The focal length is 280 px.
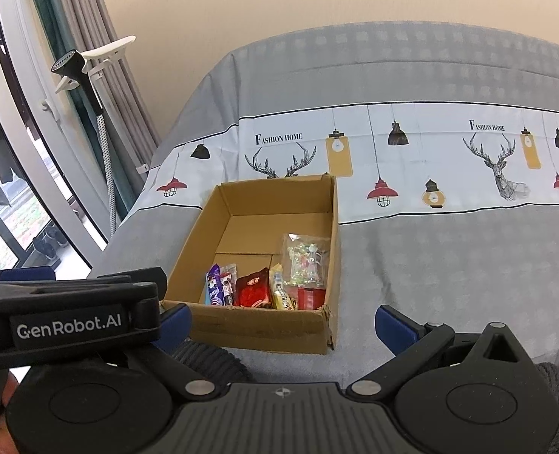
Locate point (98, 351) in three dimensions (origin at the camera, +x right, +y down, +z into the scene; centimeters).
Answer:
(-5.5, 3.7, 6.7)

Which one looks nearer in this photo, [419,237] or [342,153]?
[419,237]

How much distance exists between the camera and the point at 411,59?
24.83 inches

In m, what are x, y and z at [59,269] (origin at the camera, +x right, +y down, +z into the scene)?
(-1.674, 0.289, 1.646)

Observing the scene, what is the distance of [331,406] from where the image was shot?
49mm

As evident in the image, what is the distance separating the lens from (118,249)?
0.519 meters

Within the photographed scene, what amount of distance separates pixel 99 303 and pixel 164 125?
1.244 m

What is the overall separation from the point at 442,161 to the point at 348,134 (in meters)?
0.262

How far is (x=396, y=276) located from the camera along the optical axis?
515 mm

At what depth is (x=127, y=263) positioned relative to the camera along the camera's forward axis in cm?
48.5

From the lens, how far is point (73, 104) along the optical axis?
77.8 centimetres

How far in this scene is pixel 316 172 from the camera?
0.720 metres

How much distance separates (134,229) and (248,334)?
1.116ft

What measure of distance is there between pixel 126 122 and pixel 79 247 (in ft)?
1.776

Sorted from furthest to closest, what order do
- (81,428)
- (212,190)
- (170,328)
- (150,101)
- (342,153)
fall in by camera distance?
1. (150,101)
2. (342,153)
3. (212,190)
4. (170,328)
5. (81,428)

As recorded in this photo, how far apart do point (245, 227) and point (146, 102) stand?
844 millimetres

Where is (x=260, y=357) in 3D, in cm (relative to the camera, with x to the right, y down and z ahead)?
(-3.4, 22.9, 46.1)

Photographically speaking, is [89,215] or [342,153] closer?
[342,153]

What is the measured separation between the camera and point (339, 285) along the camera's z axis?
20.43 inches

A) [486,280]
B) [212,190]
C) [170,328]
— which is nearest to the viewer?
[170,328]

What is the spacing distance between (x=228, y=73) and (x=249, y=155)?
291mm

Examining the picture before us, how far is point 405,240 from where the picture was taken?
1.894 ft

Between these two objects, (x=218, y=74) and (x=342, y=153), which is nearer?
(x=342, y=153)
